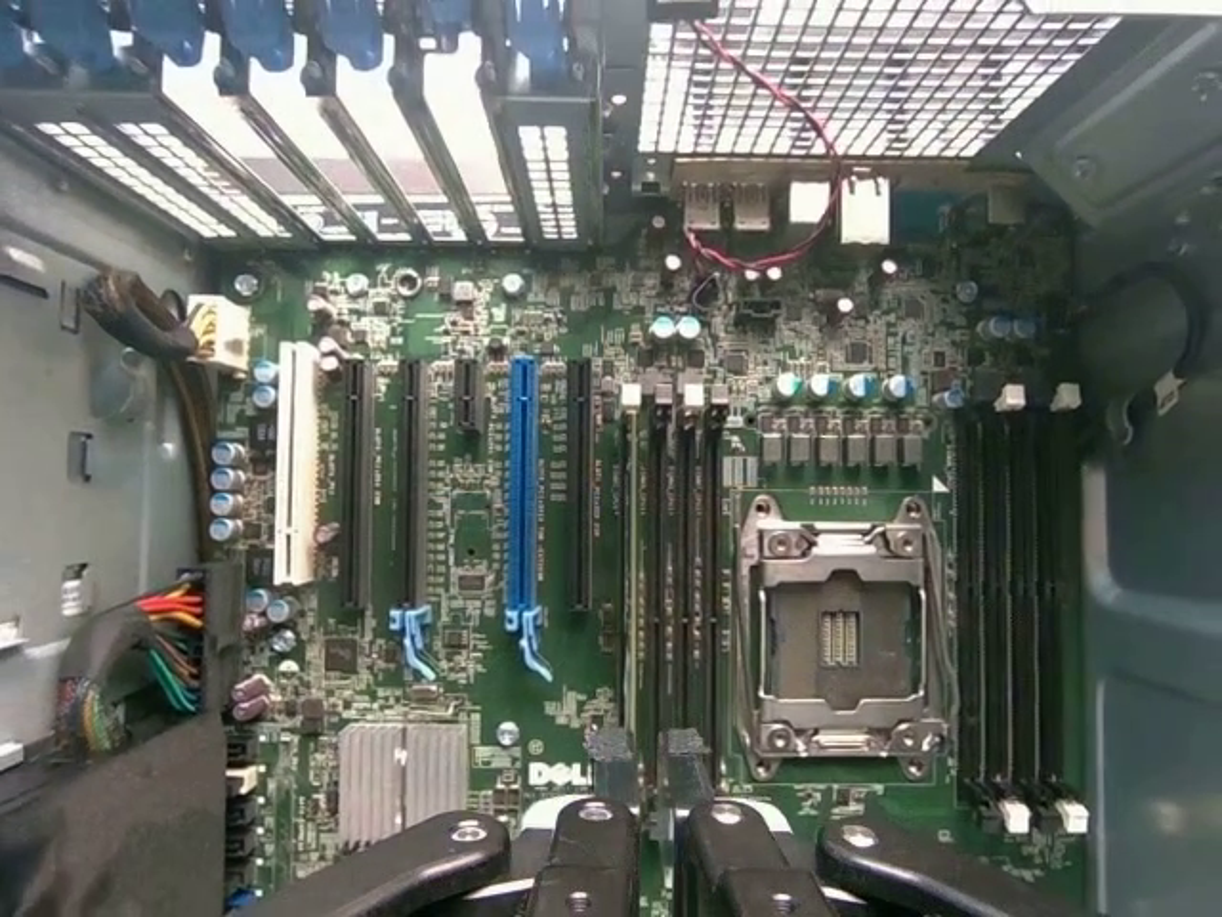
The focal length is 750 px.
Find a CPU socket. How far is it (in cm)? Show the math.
Pixel: (841, 633)
Edge pixels: (841, 524), (841, 755)
Size in pixels = 755 − 524 = 231 px
Actual size ≈ 8.4 cm
Depth = focal length × actual size / size in pixels = 750 × 8.4 / 231 = 27.3 cm
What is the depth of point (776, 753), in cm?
27.0
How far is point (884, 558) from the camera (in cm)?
27.2
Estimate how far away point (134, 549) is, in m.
0.245
